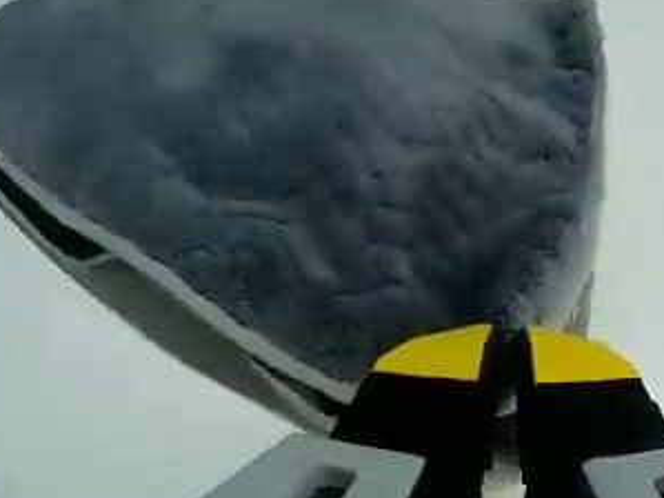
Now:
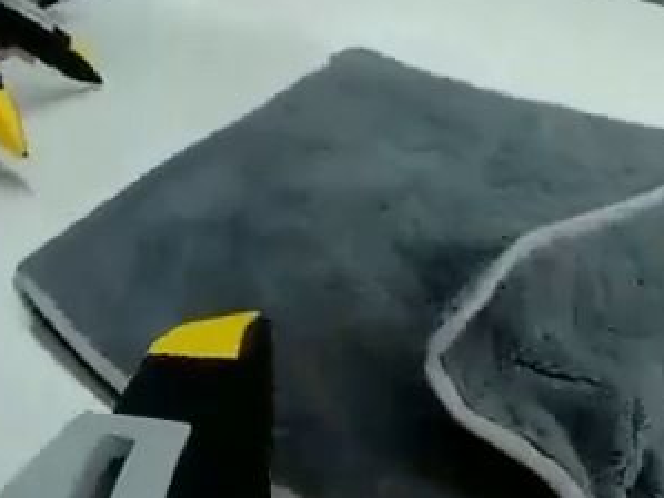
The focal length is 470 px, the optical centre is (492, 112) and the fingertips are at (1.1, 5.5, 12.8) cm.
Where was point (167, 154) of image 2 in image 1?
out of view
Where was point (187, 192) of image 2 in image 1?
[66, 0]
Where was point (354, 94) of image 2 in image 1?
out of view
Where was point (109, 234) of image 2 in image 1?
out of view
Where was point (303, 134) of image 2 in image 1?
out of view
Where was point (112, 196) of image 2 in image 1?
[6, 4]
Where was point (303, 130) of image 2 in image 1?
out of view
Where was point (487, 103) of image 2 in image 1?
out of view
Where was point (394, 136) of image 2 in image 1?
out of view
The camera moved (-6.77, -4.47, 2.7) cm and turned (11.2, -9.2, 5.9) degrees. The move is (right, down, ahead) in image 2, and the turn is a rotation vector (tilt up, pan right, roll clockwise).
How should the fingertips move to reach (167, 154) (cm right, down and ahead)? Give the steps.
In image 1: out of view, so can't triangulate
Depth ≈ 24.6 cm
Right of the camera ≈ -20.7 cm
Down from the camera ≈ 2.7 cm
Offset = (right, down, depth) - fingertips = (-20.7, 2.7, 24.6) - (1.1, 5.5, 12.8) = (-21.8, -2.8, 11.8) cm
Between the fingers? no
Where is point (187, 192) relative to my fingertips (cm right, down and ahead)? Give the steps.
In image 1: (66, 0)
Lens distortion: too large to triangulate
Depth ≈ 21.7 cm
Right of the camera ≈ -16.9 cm
Down from the camera ≈ 4.4 cm
Offset = (right, down, depth) - fingertips = (-16.9, 4.4, 21.7) - (1.1, 5.5, 12.8) = (-18.0, -1.1, 8.9) cm
Between the fingers? no
